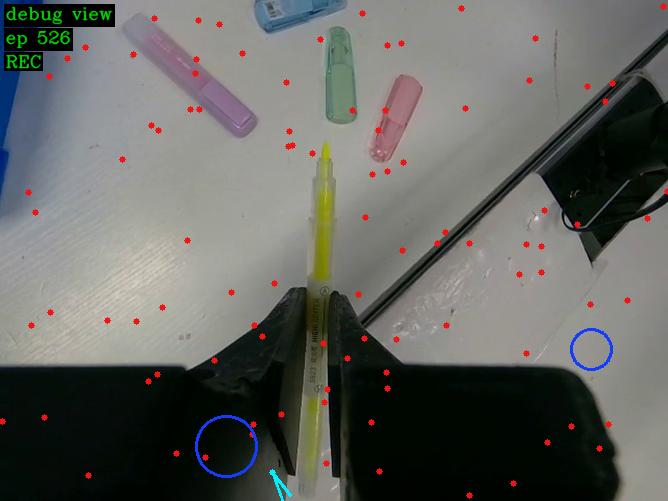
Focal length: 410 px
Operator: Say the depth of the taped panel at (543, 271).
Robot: 41.8 cm
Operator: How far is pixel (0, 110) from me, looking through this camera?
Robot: 27.6 cm
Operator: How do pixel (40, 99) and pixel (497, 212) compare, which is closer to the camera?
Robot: Pixel (40, 99)
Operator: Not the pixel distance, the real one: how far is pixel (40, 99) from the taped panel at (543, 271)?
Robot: 46.6 cm
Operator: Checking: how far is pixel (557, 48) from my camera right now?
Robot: 44.3 cm
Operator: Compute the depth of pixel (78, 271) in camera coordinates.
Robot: 29.9 cm
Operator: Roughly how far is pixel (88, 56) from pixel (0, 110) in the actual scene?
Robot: 7.3 cm
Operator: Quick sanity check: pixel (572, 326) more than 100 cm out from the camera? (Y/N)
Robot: N
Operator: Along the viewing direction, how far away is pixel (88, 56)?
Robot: 30.7 cm
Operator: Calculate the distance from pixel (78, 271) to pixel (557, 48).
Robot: 51.4 cm
